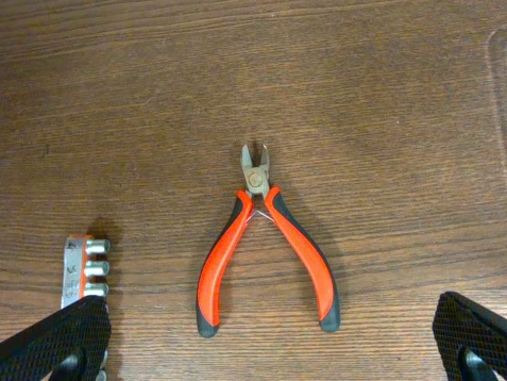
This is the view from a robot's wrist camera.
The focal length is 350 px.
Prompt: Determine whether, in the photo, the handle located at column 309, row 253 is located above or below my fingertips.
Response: above

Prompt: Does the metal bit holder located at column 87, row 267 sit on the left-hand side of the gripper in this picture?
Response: yep

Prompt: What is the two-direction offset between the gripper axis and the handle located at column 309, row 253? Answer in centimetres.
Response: right by 1.9 cm, down by 3.7 cm

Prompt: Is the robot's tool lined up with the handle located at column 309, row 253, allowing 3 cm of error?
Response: nope

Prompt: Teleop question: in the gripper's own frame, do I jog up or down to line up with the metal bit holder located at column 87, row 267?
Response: down

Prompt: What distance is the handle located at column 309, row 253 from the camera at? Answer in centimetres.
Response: 18.1 cm

